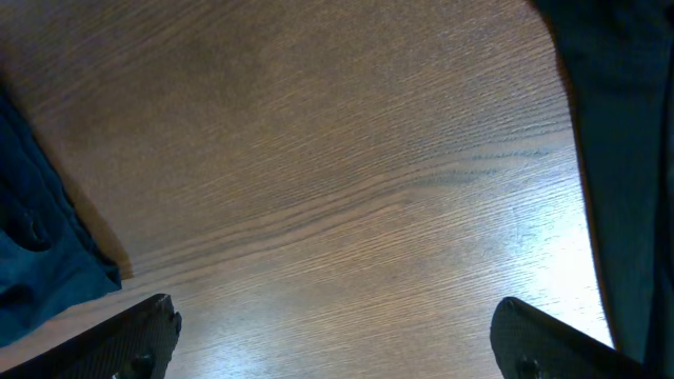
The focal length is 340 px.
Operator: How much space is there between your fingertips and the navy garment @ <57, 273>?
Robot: 34.4 cm
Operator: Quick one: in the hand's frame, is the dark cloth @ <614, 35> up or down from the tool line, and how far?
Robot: Up: 7.0 cm
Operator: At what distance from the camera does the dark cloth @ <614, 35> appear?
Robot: 19.6 cm
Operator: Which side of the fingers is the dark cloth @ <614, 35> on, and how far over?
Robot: Right: 16.2 cm
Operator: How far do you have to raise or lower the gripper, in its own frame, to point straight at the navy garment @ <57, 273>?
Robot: Down: 13.3 cm
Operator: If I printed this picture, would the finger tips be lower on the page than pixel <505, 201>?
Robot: Yes
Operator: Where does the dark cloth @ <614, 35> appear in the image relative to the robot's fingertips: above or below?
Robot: Above
